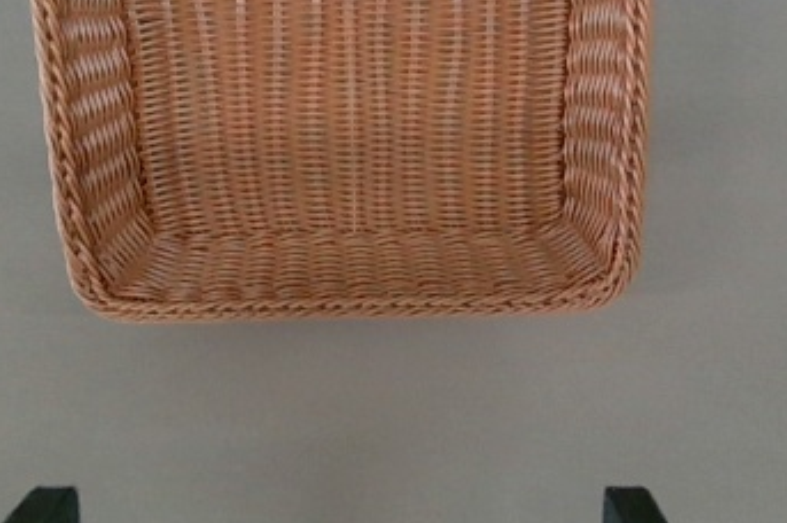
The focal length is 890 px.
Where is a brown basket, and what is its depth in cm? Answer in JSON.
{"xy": [329, 104], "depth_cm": 56.6}
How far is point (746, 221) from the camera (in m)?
0.596
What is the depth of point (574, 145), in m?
0.572
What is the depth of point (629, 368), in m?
0.620
